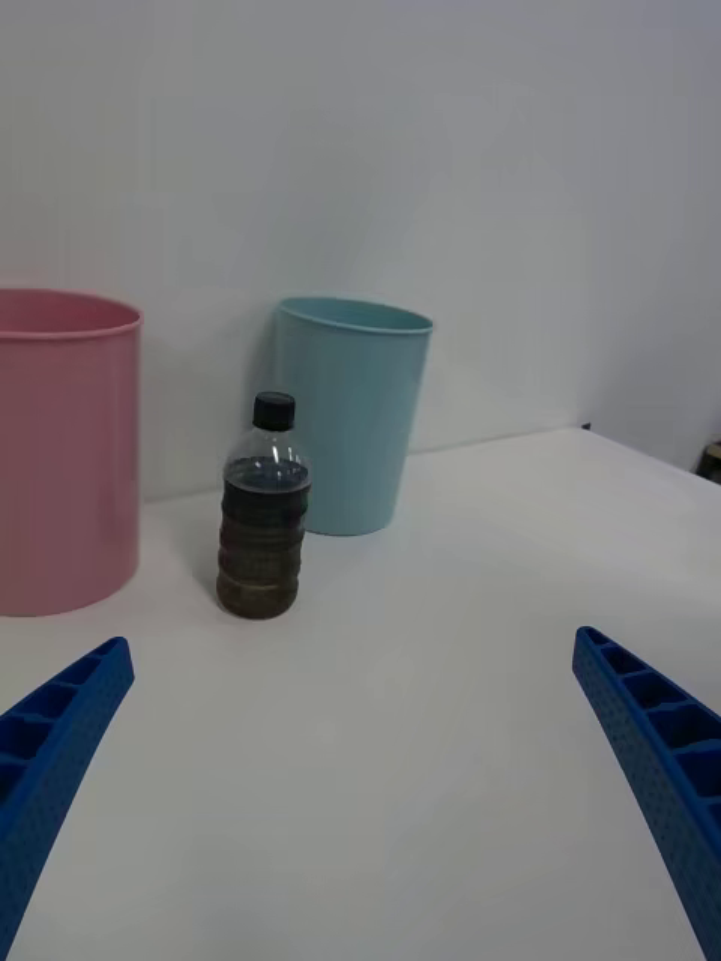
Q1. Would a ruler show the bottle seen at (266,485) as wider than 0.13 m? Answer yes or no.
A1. No

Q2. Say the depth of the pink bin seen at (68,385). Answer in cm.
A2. Approximately 39.1 cm

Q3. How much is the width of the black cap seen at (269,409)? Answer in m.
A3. Approximately 0.030 m

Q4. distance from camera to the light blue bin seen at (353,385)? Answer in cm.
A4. Approximately 55.8 cm

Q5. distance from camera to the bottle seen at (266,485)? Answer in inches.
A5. Approximately 17.2 in

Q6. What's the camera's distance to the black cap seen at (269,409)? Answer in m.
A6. Approximately 0.429 m

